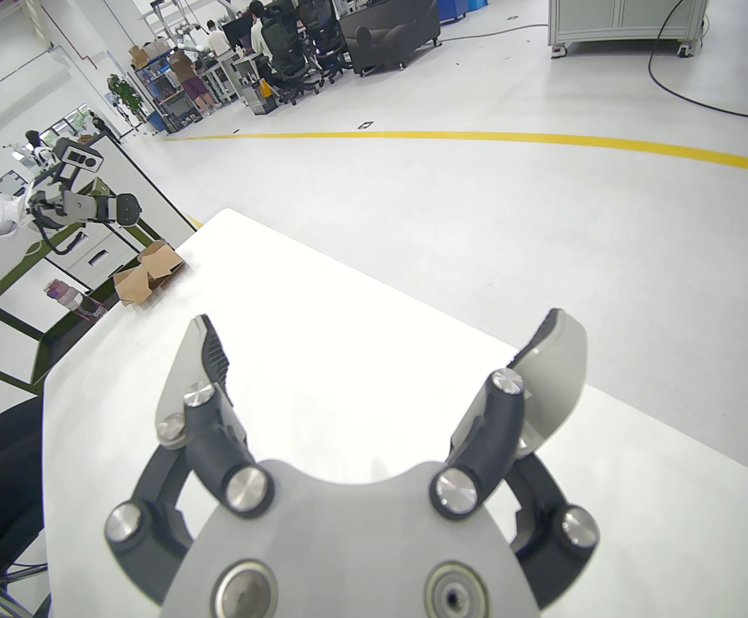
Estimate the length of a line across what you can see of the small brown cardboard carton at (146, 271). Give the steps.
Physical size ≈ 14.8 cm
Edges: (119, 297), (172, 248)
Size in pixels = √((172 - 119)² + (297 - 248)²) = 72 px
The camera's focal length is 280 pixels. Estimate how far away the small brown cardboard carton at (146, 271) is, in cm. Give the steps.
Depth = focal length × physical size / size in pixels = 280 × 14.8 / 72 = 57.6 cm
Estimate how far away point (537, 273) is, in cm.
99.6
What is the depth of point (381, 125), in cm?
204.1
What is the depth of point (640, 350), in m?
0.740
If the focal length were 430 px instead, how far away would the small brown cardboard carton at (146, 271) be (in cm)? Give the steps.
Depth = focal length × physical size / size in pixels = 430 × 14.8 / 72 = 88.4 cm
